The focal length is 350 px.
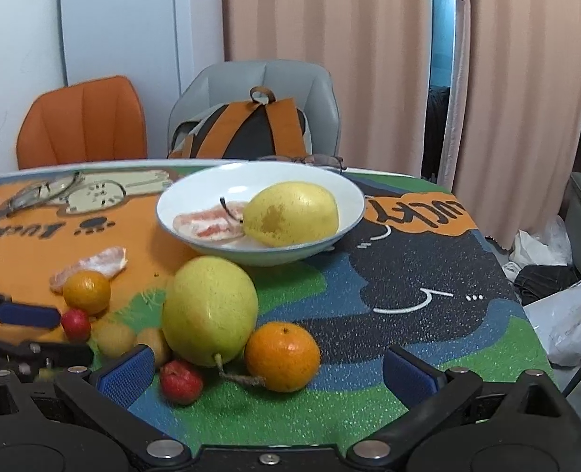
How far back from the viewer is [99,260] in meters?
0.27

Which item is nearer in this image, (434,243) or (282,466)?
(282,466)

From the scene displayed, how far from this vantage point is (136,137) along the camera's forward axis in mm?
1027

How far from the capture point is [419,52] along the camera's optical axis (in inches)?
50.94

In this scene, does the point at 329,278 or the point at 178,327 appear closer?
the point at 178,327

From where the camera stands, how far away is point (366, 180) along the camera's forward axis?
49.8 cm

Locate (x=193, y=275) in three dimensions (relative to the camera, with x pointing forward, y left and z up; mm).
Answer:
(193, 55, -22)

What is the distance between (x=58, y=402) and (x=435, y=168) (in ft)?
5.91

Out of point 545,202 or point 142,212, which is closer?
point 142,212

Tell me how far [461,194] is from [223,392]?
169.2cm

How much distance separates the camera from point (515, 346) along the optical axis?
0.722 ft

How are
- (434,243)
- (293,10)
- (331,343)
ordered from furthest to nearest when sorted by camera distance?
(293,10), (434,243), (331,343)

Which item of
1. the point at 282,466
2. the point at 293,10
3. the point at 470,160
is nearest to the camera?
the point at 282,466

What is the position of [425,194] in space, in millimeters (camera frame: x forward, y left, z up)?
(462, -187, 59)

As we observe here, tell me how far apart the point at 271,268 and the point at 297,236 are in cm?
4.1

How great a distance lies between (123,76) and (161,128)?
242mm

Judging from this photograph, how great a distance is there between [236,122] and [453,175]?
116.9 centimetres

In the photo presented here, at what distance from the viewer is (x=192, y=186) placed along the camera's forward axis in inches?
15.10

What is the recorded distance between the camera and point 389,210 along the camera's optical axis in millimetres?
416

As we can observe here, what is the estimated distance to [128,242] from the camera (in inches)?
13.41

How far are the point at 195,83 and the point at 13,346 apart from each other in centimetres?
91.3

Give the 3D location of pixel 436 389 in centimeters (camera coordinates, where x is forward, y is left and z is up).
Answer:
(8.7, -4.2, -4.3)

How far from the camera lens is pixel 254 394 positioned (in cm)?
19.2
